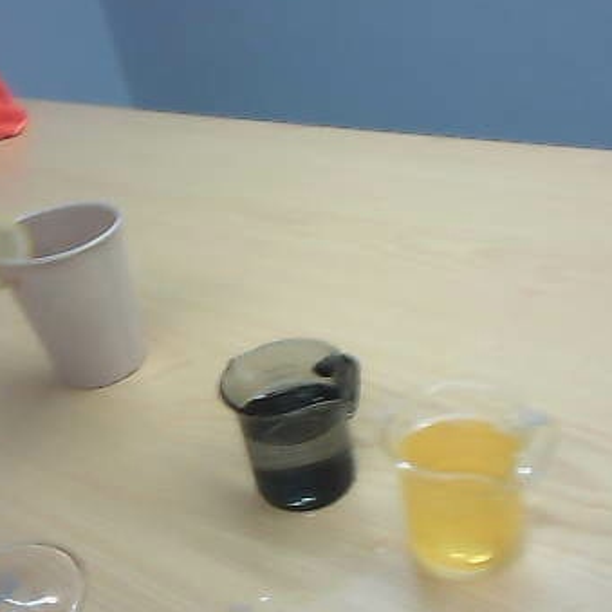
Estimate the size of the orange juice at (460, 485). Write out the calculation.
Real size ≈ 6.4 cm
Edge pixels: (460, 417), (460, 574)
Size in pixels = 574 − 417 = 157 px
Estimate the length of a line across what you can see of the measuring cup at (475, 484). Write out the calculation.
Real size ≈ 5.4 cm
Edge pixels: (392, 456), (522, 500)
Size in pixels = √((522 − 392)² + (500 − 456)²) = 137 px
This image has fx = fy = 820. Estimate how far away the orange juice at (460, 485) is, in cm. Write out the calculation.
Depth = focal length × real size ÷ size in pixels = 820 × 6.4 ÷ 157 = 33.4 cm
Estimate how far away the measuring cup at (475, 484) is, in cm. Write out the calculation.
Depth = focal length × real size ÷ size in pixels = 820 × 5.4 ÷ 137 = 32.3 cm
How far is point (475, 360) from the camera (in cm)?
46.4
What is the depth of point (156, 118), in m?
0.934
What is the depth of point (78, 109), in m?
1.006
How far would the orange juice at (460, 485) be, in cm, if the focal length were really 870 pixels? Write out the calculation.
Depth = focal length × real size ÷ size in pixels = 870 × 6.4 ÷ 157 = 35.5 cm
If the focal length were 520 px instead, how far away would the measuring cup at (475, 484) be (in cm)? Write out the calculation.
Depth = focal length × real size ÷ size in pixels = 520 × 5.4 ÷ 137 = 20.5 cm
